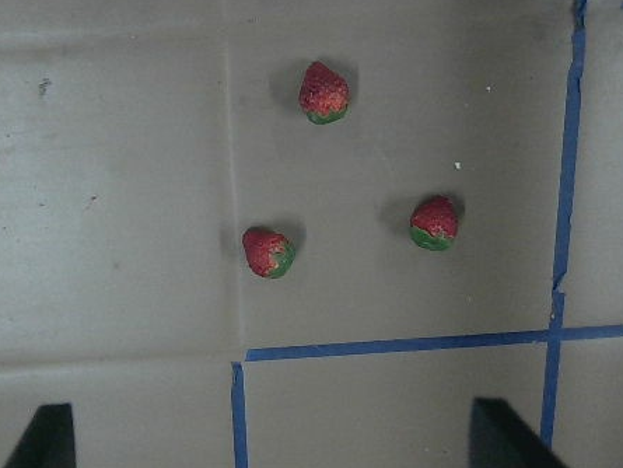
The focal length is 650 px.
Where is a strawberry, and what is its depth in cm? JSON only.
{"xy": [324, 94], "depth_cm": 40.4}
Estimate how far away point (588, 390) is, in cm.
49.4
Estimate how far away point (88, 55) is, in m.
0.423
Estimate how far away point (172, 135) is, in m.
0.438
